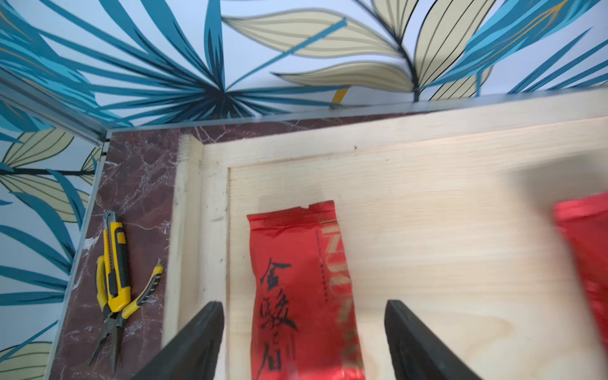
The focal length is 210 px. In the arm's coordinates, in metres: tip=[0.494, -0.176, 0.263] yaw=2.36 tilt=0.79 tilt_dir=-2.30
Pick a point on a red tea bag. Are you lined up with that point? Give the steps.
Red tea bag: at (305, 338)
Spot straight below the gripper: (305, 303)
Error right in the picture ≈ 0.000 m
Error up in the picture ≈ -0.014 m
Picture right, in the arm's axes = (cos(yaw), sin(yaw)) = (cos(2.36), sin(2.36)) = (-0.710, 0.704)
Picture up, in the arm's axes = (-sin(yaw), cos(yaw)) = (-0.704, -0.710)
Move = error right × picture right + error up × picture up = 0.000 × (-0.710, 0.704) + (-0.014) × (-0.704, -0.710) = (0.010, 0.010) m
Target = tip + move = (0.494, -0.176) + (0.010, 0.010) = (0.504, -0.166) m
Distance to move = √(0.010² + 0.010²) = 0.014 m
Lined up (within 0.02 m)? 0.014 < 0.02, so yes
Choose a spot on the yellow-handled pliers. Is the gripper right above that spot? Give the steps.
Yellow-handled pliers: at (115, 319)
Spot straight below the gripper: (305, 303)
Error right in the picture ≈ -0.306 m
Error up in the picture ≈ -0.058 m
Picture right, in the arm's axes = (cos(yaw), sin(yaw)) = (cos(2.36), sin(2.36)) = (-0.710, 0.704)
Picture up, in the arm's axes = (-sin(yaw), cos(yaw)) = (-0.704, -0.710)
Move = error right × picture right + error up × picture up = -0.306 × (-0.710, 0.704) + (-0.058) × (-0.704, -0.710) = (0.258, -0.174) m
Target = tip + move = (0.494, -0.176) + (0.258, -0.174) = (0.752, -0.350) m
Distance to move = √(0.258² + (-0.174)²) = 0.311 m
Lined up (within 0.02 m)? 0.311 ≥ 0.02, so no
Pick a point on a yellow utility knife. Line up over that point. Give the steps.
Yellow utility knife: at (115, 240)
Spot straight below the gripper: (305, 303)
Error right in the picture ≈ -0.331 m
Error up in the picture ≈ 0.054 m
Picture right, in the arm's axes = (cos(yaw), sin(yaw)) = (cos(2.36), sin(2.36)) = (-0.710, 0.704)
Picture up, in the arm's axes = (-sin(yaw), cos(yaw)) = (-0.704, -0.710)
Move = error right × picture right + error up × picture up = -0.331 × (-0.710, 0.704) + 0.054 × (-0.704, -0.710) = (0.197, -0.271) m
Target = tip + move = (0.494, -0.176) + (0.197, -0.271) = (0.691, -0.447) m
Distance to move = √(0.197² + (-0.271)²) = 0.335 m
Lined up before moving (within 0.02 m)? 0.335 ≥ 0.02, so no
